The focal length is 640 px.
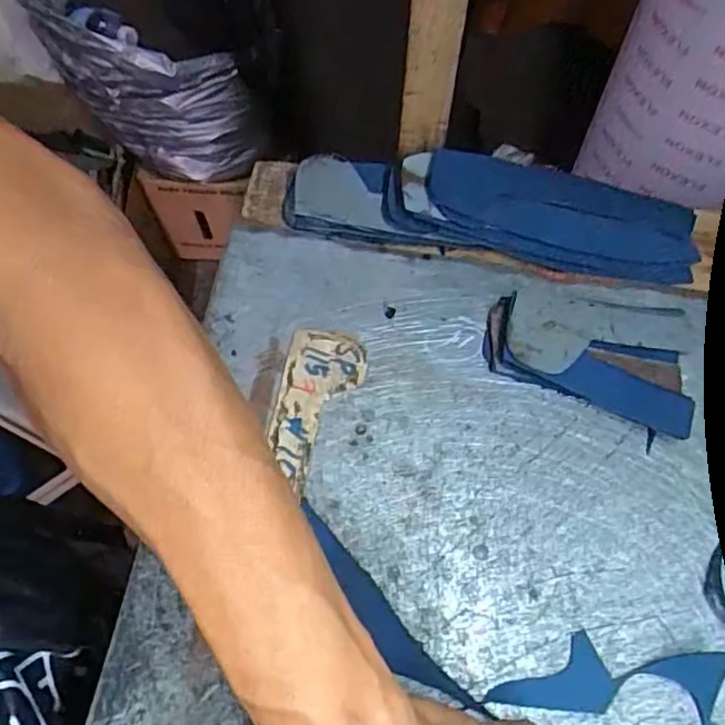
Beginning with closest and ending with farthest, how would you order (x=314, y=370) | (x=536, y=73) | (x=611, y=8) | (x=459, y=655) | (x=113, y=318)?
(x=113, y=318) → (x=459, y=655) → (x=314, y=370) → (x=611, y=8) → (x=536, y=73)

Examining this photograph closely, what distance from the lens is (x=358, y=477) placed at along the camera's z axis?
1.394 feet

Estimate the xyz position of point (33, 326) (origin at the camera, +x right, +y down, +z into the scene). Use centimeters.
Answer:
(-10.6, -1.2, 20.5)

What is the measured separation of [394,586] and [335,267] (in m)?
0.239

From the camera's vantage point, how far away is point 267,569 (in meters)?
0.231

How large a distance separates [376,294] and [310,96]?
0.934 m

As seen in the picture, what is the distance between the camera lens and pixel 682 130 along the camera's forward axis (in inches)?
29.28

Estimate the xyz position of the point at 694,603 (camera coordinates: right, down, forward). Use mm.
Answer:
(207, 150, 396)

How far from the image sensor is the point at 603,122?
833mm

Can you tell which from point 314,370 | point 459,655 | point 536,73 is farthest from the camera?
point 536,73

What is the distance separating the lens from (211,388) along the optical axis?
233mm

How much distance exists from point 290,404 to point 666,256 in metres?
0.313

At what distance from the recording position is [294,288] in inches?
19.12

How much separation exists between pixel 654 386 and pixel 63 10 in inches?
43.71

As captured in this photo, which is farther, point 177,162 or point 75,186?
point 177,162

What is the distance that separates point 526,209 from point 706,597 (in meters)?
0.295

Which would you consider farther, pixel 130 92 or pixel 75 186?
pixel 130 92

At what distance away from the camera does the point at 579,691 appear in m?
0.372

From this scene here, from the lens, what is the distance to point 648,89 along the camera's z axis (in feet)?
2.440

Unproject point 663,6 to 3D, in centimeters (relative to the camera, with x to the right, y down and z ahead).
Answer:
(31.9, -37.7, 67.3)

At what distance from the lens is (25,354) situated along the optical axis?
208mm

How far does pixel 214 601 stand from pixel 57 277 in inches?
4.87

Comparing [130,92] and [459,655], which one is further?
[130,92]
